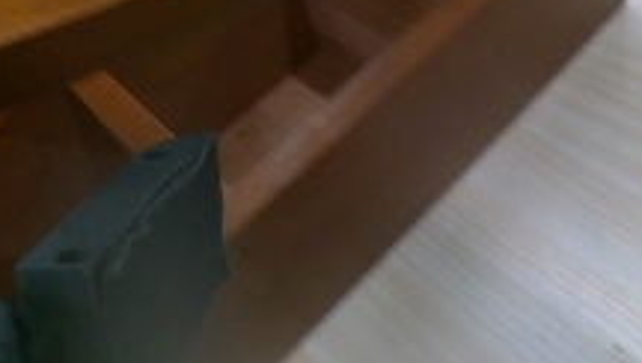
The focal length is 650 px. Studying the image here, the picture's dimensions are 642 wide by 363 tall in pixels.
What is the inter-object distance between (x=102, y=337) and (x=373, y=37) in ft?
0.398

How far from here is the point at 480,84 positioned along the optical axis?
5.78 inches

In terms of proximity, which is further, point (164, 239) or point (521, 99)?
point (521, 99)

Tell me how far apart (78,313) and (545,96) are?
5.63 inches

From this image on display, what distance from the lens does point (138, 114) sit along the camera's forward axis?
0.428 ft

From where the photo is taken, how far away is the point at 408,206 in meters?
0.156

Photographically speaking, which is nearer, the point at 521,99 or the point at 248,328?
the point at 248,328

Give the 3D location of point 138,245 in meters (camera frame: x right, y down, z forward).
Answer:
(-0.019, 0.007, 0.072)

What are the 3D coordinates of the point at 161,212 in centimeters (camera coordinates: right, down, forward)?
(-1.8, 0.3, 7.7)

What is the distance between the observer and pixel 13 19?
98 millimetres

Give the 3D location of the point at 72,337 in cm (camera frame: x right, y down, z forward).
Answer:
(-2.4, 1.5, 6.8)

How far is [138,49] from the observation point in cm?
10.6

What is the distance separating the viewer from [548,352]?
0.464 ft

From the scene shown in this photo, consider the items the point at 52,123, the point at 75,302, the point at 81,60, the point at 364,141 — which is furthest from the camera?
the point at 52,123

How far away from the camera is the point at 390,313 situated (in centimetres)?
15.6

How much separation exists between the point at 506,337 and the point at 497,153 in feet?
0.162

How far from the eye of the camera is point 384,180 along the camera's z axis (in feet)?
0.461

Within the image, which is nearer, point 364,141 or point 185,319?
point 185,319

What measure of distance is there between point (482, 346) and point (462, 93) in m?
0.057

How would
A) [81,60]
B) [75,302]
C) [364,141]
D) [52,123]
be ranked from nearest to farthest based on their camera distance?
1. [75,302]
2. [81,60]
3. [364,141]
4. [52,123]

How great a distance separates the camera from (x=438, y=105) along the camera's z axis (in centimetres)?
13.9

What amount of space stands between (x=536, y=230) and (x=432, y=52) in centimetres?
5.8

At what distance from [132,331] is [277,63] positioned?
13.0cm
